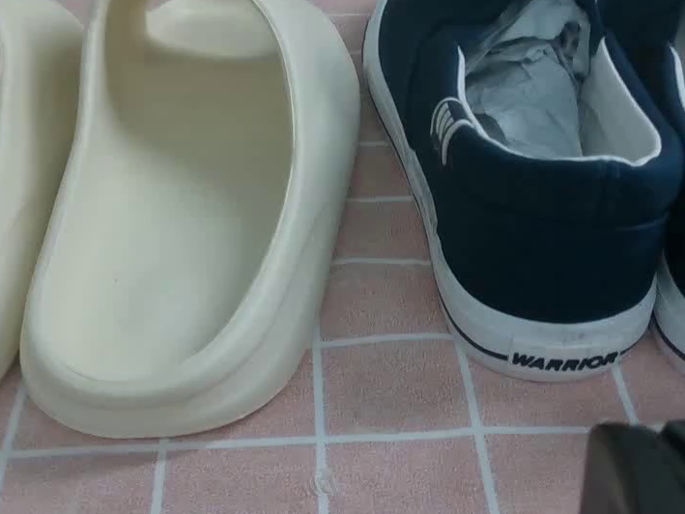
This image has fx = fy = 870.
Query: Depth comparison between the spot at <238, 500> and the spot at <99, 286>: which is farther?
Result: The spot at <99, 286>.
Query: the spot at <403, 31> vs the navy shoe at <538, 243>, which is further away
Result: The spot at <403, 31>.
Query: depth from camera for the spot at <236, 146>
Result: 361 millimetres.
